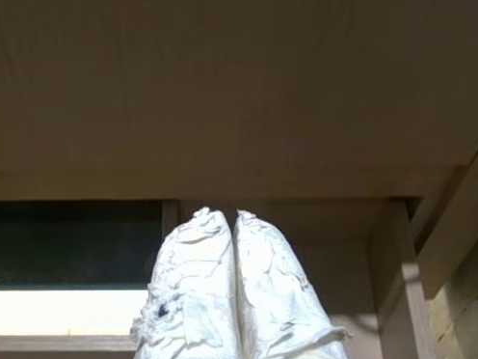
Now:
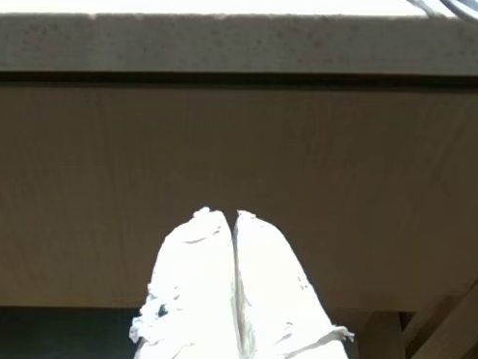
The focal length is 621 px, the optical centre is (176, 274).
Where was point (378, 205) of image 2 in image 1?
[379, 40]
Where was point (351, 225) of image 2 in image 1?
[353, 69]
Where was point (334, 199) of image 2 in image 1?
[336, 34]
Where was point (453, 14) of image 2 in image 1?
out of view
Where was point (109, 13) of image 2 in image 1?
out of view
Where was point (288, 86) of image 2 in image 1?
out of view
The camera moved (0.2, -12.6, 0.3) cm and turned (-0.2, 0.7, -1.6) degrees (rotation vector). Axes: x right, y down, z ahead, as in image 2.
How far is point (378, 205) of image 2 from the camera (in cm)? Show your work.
Match in image 1: (379, 40)
Lens distortion: small
Corrected for the turn = (379, 40) rotated by (0.2, -0.7, 1.6) degrees = (377, 44)
Shift in y = 44 - 205 = -161 px
Pixels from centre = 44 - 274 = -230 px
Depth = (focal length * move down - pixels from centre * move ahead) / shift = (621 * (-12.6) - (-230) * 0.3) / (-161) = (-7824.6 - (-69)) / (-161) = -7755.6 / (-161) = 48.2 cm
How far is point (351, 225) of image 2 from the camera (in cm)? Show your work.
Match in image 1: (353, 69)
Lens distortion: small
Corrected for the turn = (353, 69) rotated by (0.2, -0.7, 1.6) degrees = (351, 72)
Shift in y = 72 - 225 = -153 px
Pixels from centre = 72 - 274 = -202 px
Depth = (focal length * move down - pixels from centre * move ahead) / shift = (621 * (-12.6) - (-202) * 0.3) / (-153) = (-7824.6 - (-60.6)) / (-153) = -7764 / (-153) = 50.7 cm
